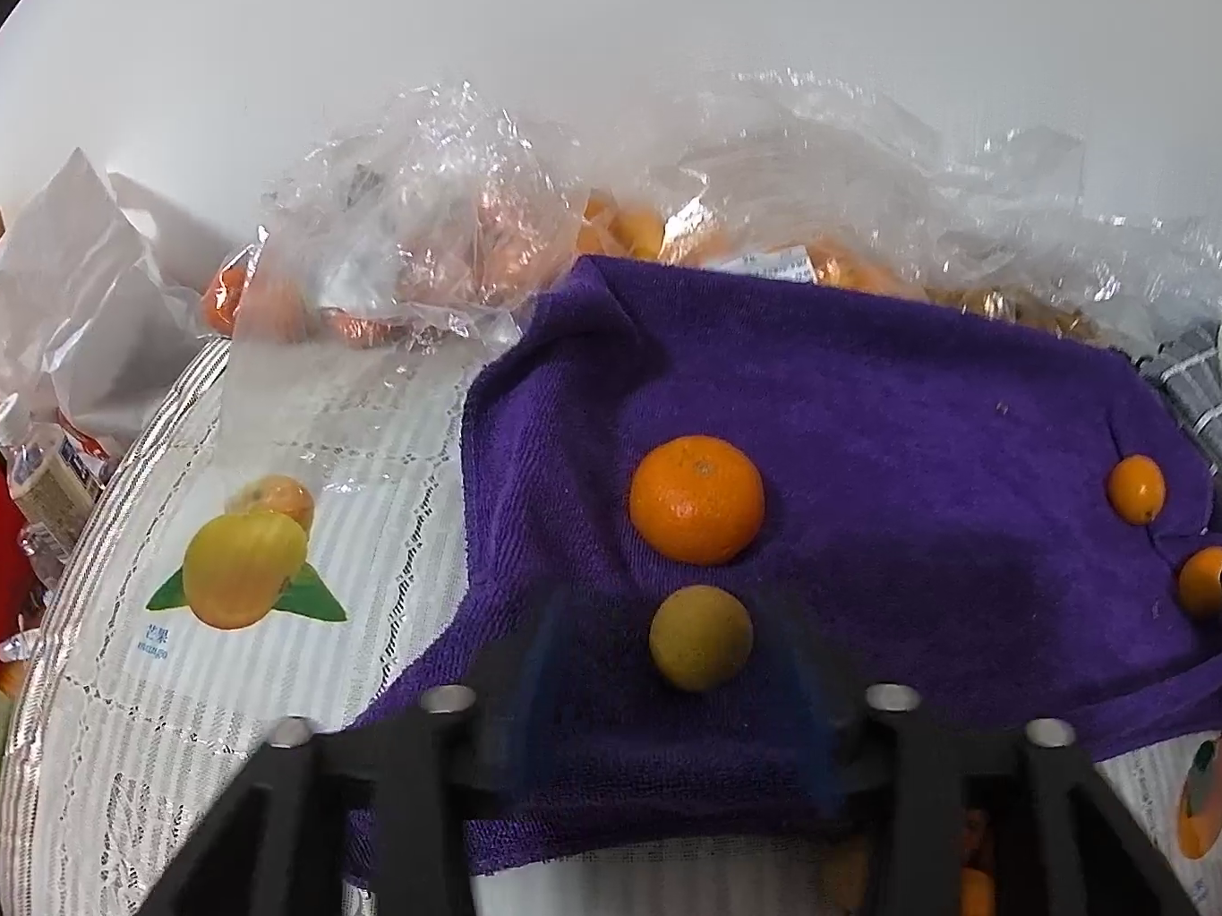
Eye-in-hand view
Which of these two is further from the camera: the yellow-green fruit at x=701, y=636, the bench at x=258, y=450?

The bench.

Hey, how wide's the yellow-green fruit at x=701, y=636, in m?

0.026 m.

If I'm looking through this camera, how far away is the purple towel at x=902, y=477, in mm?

204 mm.

